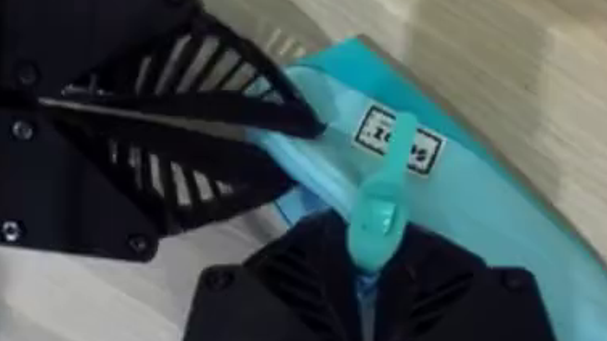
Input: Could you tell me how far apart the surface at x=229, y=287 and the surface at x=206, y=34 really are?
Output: 2.9 inches
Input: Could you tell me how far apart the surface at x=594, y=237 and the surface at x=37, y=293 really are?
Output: 11.2 inches
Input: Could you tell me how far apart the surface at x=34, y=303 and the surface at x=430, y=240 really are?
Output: 9.4 inches
